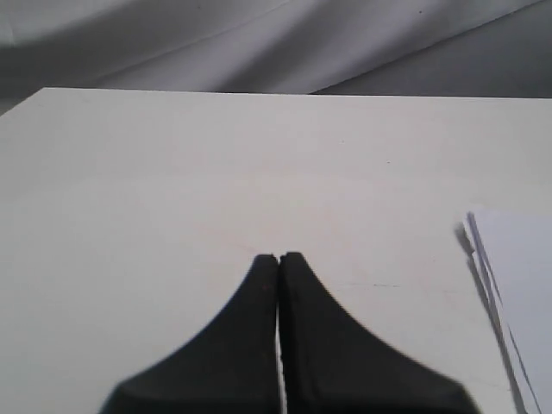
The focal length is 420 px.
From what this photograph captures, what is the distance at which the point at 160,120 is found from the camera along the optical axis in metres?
0.625

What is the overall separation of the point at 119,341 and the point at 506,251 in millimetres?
332

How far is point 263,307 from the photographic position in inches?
3.39

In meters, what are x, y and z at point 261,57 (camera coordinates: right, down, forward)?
(-0.030, -0.306, 0.999)

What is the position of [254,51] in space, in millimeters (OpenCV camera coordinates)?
(-47, -317, 987)

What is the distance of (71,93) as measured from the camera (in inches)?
28.07

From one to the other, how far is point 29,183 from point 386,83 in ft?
2.730

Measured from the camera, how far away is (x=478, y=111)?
614 mm

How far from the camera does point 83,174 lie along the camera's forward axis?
1.663 feet

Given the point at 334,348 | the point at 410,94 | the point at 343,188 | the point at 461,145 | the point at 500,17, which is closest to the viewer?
the point at 334,348

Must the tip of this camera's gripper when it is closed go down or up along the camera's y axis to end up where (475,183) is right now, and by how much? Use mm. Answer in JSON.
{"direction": "up", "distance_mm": 37}

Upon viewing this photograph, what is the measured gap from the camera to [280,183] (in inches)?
19.03

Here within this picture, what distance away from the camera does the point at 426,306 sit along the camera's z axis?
0.337 m

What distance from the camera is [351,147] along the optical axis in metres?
0.543

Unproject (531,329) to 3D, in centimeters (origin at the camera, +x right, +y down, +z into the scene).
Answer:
(18.9, 10.4, 31.6)

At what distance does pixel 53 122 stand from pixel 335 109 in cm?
41.2

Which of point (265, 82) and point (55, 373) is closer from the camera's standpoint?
point (55, 373)

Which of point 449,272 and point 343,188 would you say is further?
point 343,188

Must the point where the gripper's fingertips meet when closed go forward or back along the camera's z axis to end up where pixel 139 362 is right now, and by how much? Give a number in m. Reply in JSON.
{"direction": "forward", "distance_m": 0.186}

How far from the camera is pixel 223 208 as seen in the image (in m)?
0.449

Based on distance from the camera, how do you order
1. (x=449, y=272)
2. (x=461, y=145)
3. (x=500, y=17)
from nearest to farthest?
(x=449, y=272), (x=461, y=145), (x=500, y=17)

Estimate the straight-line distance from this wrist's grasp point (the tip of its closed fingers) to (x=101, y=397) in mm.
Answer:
229

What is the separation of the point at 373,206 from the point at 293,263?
345 millimetres

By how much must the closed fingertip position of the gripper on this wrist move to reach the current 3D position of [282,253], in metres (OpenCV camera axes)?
(0.006, 0.028, 0.271)

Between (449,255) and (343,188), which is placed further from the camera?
(343,188)

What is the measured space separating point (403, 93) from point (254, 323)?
3.523 ft

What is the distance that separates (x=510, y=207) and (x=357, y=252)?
0.173 m
